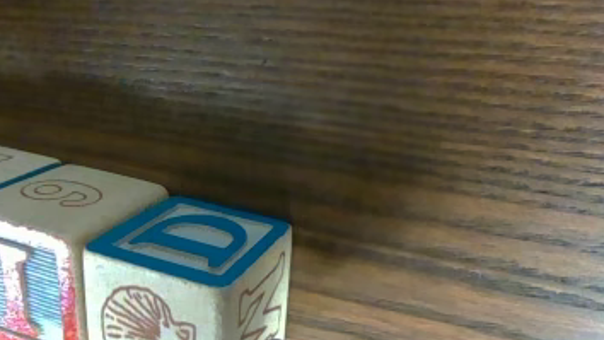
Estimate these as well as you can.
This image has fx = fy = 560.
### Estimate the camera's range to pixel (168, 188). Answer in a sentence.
The estimated depth of pixel (168, 188) from the camera is 5.0 in.

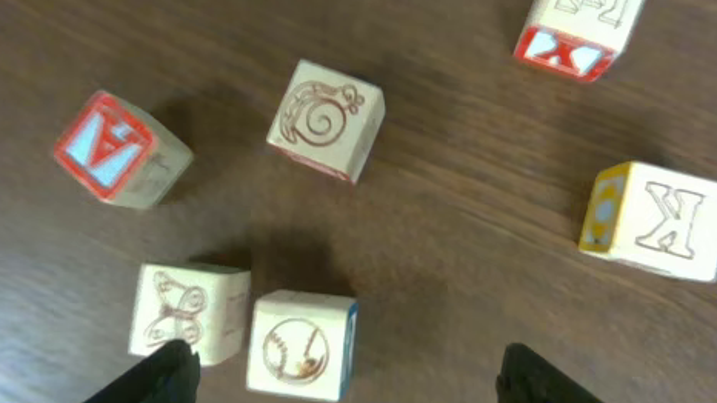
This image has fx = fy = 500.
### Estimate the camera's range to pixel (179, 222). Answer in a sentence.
The estimated depth of pixel (179, 222) from the camera is 7.9 in.

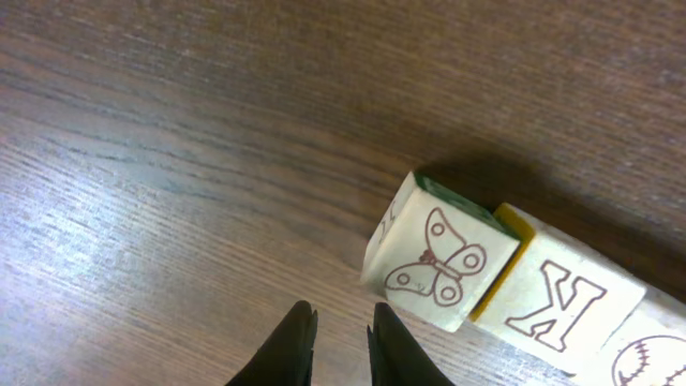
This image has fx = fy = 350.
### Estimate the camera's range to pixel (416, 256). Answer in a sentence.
The estimated depth of pixel (416, 256) from the camera is 3.4 in.

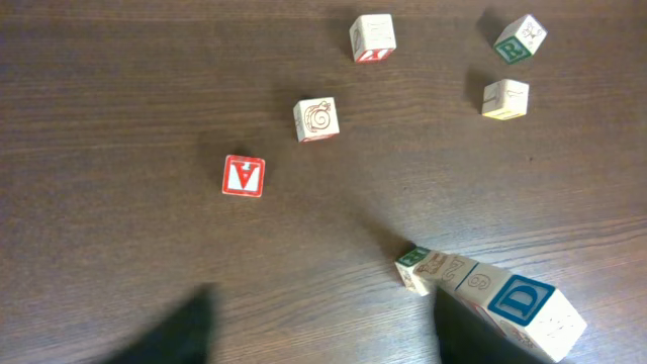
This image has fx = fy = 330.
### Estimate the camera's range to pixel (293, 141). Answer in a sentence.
The estimated depth of pixel (293, 141) from the camera is 11.8 in.

